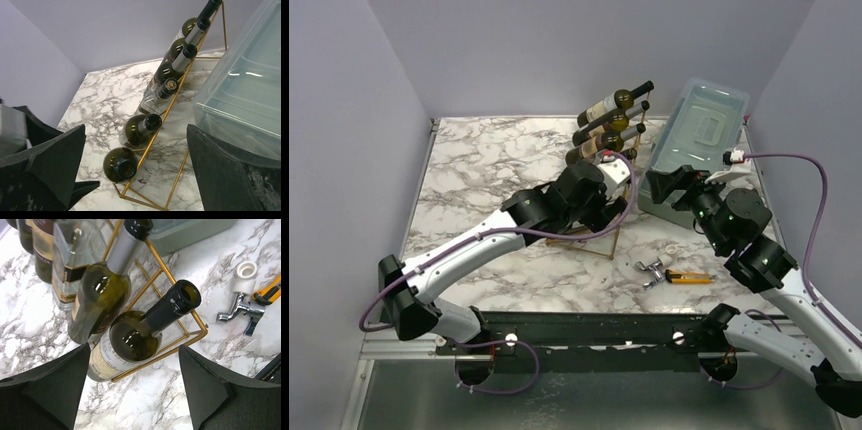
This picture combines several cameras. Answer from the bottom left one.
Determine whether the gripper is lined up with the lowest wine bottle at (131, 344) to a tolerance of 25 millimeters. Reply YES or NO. NO
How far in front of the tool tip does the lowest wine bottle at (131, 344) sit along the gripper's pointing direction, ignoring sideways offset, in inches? The lowest wine bottle at (131, 344): 1.5 inches.
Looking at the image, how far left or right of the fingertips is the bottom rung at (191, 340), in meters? It comes to 0.062 meters to the right.
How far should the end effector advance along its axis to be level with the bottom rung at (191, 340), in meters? About 0.030 meters, forward only.
